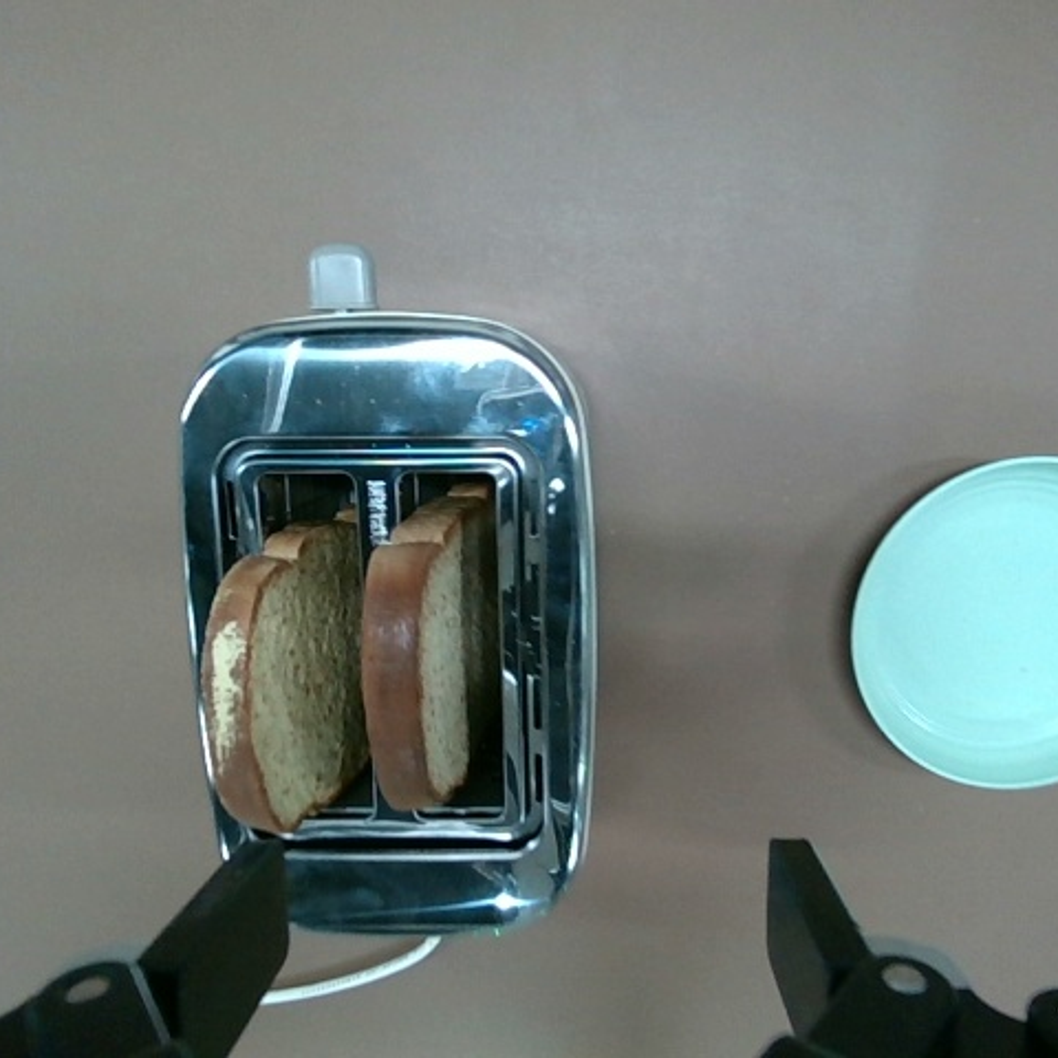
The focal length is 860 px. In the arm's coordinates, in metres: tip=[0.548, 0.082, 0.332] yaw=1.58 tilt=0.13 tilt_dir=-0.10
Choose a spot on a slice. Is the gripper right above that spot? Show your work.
Slice: pixel (283, 715)
Where the gripper would land: (560, 611)
Gap right in the image ≈ -0.096 m
Gap up in the image ≈ -0.027 m
Image right, in the arm's axes = (cos(yaw), sin(yaw)) = (cos(1.58), sin(1.58)) = (-0.009, 1.000)
Image up, in the arm's axes = (-sin(yaw), cos(yaw)) = (-1.000, -0.009)
Move = gap right × image right + gap up × image up = -0.096 × (-0.009, 1.000) + (-0.027) × (-1.000, -0.009) = (0.028, -0.096) m
Goal = tip + move = (0.548, 0.082) + (0.028, -0.096) = (0.576, -0.014) m
Length of the move = √(0.028² + (-0.096)²) = 0.100 m
Lined up (within 0.02 m)? 0.100 ≥ 0.02, so no
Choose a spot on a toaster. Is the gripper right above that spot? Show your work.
Toaster: pixel (366, 408)
Where the gripper would land: (560, 611)
Gap right in the image ≈ -0.067 m
Gap up in the image ≈ 0.077 m
Image right, in the arm's axes = (cos(yaw), sin(yaw)) = (cos(1.58), sin(1.58)) = (-0.009, 1.000)
Image up, in the arm's axes = (-sin(yaw), cos(yaw)) = (-1.000, -0.009)
Move = gap right × image right + gap up × image up = -0.067 × (-0.009, 1.000) + 0.077 × (-1.000, -0.009) = (-0.076, -0.068) m
Goal = tip + move = (0.548, 0.082) + (-0.076, -0.068) = (0.472, 0.014) m
Length of the move = √((-0.076)² + (-0.068)²) = 0.102 m
Lined up (within 0.02 m)? 0.102 ≥ 0.02, so no
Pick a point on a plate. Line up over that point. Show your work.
Plate: pixel (1023, 629)
Where the gripper would land: (560, 611)
Gap right in the image ≈ 0.267 m
Gap up in the image ≈ -0.070 m
Image right, in the arm's axes = (cos(yaw), sin(yaw)) = (cos(1.58), sin(1.58)) = (-0.009, 1.000)
Image up, in the arm's axes = (-sin(yaw), cos(yaw)) = (-1.000, -0.009)
Move = gap right × image right + gap up × image up = 0.267 × (-0.009, 1.000) + (-0.070) × (-1.000, -0.009) = (0.068, 0.268) m
Goal = tip + move = (0.548, 0.082) + (0.068, 0.268) = (0.616, 0.350) m
Length of the move = √(0.068² + 0.268²) = 0.276 m
Lined up already (within 0.02 m)? 0.276 ≥ 0.02, so no
